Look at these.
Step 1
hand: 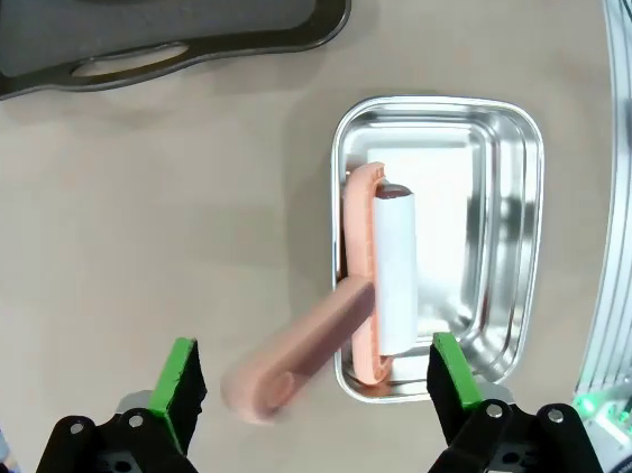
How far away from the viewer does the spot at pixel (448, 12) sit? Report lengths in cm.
24.4
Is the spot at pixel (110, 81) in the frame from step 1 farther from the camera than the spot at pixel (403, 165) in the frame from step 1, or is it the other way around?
spot at pixel (403, 165) in the frame from step 1
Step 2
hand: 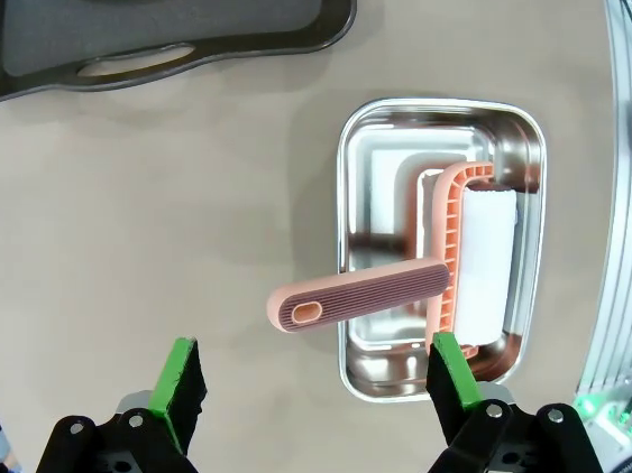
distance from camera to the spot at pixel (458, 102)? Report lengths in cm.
20.5
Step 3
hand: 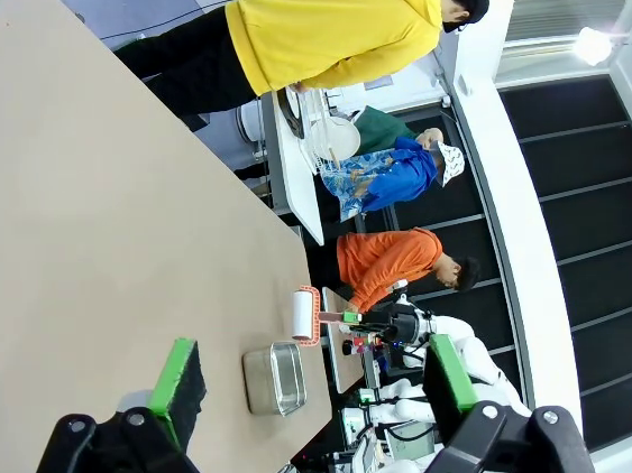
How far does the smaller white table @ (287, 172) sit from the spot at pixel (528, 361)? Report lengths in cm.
311.4
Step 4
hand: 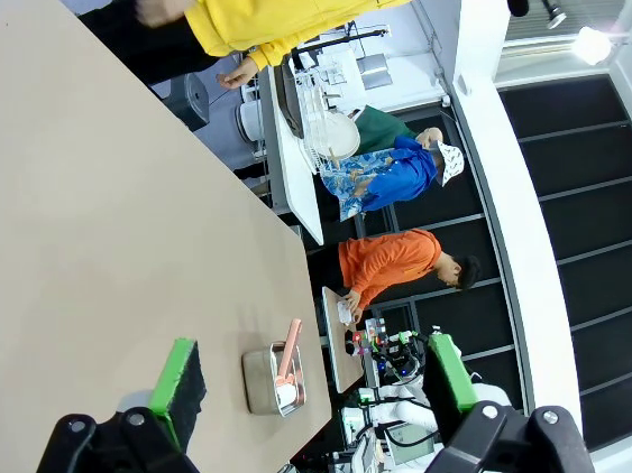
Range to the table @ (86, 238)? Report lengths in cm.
34.8
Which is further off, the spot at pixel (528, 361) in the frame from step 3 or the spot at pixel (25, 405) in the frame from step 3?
spot at pixel (528, 361) in the frame from step 3
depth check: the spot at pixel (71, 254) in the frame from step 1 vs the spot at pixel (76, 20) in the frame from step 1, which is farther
spot at pixel (71, 254) in the frame from step 1
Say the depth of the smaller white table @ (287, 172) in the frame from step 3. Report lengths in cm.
147.4
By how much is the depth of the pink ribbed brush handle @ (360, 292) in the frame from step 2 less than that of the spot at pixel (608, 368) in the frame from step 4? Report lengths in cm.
294.6
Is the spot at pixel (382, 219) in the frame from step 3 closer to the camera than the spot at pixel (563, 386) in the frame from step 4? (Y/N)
N
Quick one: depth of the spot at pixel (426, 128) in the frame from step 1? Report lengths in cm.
26.0
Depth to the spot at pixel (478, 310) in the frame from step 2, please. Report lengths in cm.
24.9
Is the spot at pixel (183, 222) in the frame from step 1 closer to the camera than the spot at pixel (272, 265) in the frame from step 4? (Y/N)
Y
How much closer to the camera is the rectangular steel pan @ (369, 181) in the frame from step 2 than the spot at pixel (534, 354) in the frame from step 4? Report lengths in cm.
304.4
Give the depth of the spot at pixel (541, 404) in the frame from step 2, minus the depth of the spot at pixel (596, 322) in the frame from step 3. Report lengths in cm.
-293.1
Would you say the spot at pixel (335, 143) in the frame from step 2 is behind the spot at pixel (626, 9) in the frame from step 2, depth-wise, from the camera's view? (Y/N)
N
